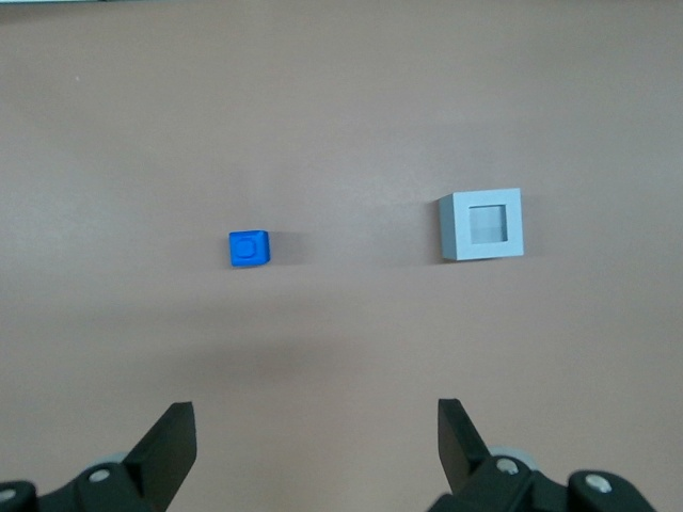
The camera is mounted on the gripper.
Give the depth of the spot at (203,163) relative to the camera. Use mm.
619 mm

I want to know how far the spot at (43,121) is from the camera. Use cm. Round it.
61 cm

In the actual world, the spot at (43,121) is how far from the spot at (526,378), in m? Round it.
0.84 m

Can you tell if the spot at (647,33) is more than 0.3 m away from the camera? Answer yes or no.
Yes

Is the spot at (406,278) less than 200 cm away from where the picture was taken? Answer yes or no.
Yes

